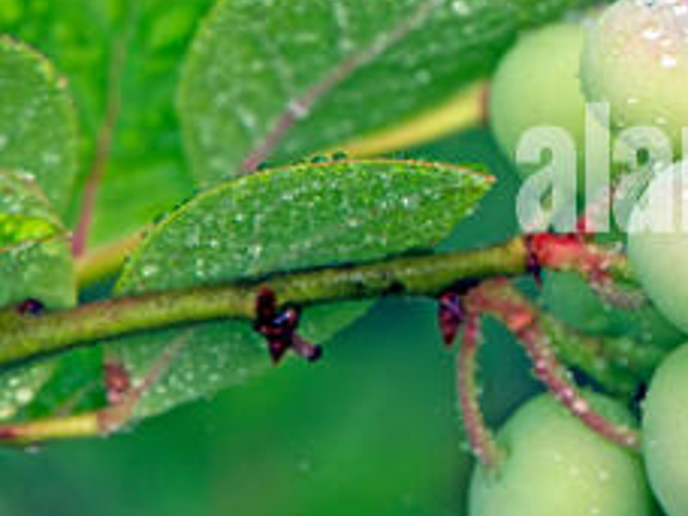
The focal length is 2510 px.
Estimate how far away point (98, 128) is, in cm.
13.0
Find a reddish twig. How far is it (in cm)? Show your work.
Location: (535, 351)
Edge pixels: (472, 288), (629, 448)
Size in the image = √((629 - 472)² + (448 - 288)²) = 224 px
True size ≈ 1.0 cm
Depth = focal length × true size / size in the image = 2510 × 1.0 / 224 = 11.2 cm
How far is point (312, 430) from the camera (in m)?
0.190
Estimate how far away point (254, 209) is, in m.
0.109
